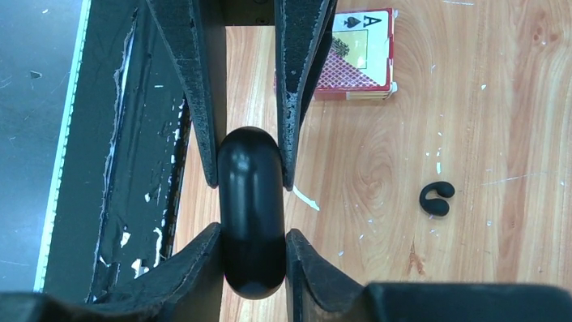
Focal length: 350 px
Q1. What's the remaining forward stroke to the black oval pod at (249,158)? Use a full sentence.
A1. Ignoring sideways offset, the black oval pod at (249,158) is ahead of the fingertips along the approach axis by 0.7 cm.

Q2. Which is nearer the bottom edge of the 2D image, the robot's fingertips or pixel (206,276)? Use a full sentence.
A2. Pixel (206,276) is nearer the bottom of the 2D image than the robot's fingertips.

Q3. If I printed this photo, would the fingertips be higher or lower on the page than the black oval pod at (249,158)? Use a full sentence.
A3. The fingertips are lower in the photo.

